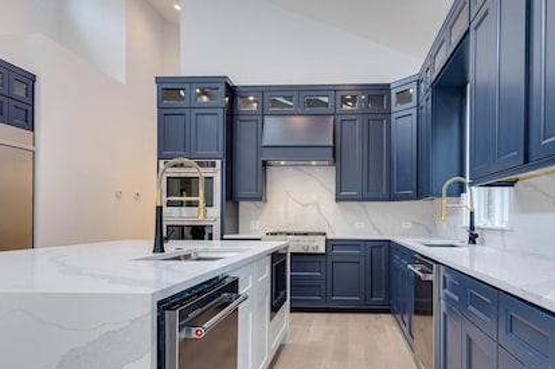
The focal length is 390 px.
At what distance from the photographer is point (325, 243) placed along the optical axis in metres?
4.54

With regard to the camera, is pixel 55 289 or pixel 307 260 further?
pixel 307 260

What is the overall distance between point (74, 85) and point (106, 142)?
3.05 ft

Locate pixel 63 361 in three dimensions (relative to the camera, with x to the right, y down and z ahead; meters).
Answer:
(-0.56, 0.48, 1.08)

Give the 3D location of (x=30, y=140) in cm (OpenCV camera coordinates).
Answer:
(-265, -45, 469)

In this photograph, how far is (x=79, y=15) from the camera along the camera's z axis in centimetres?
665

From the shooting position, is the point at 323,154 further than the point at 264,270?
Yes

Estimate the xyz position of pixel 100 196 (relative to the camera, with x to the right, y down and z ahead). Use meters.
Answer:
(-2.42, 0.20, 5.79)

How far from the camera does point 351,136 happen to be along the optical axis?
4.81 metres

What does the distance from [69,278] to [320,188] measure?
4038 mm

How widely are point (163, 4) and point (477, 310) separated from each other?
7510mm

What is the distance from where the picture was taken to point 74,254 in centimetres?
209

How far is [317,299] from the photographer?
14.8 ft

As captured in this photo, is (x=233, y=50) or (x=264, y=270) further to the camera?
(x=233, y=50)

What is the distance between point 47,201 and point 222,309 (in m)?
4.08

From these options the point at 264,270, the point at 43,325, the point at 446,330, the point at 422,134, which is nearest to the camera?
the point at 43,325

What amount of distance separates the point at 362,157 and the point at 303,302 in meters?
1.90

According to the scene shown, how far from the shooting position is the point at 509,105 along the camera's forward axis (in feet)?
6.07

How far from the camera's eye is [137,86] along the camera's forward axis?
701 cm

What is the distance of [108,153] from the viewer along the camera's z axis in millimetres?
6068

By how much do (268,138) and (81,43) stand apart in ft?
12.2

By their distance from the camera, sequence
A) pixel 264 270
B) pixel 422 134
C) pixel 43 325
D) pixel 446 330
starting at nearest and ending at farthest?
pixel 43 325 → pixel 446 330 → pixel 264 270 → pixel 422 134

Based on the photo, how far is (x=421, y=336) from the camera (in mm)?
2461
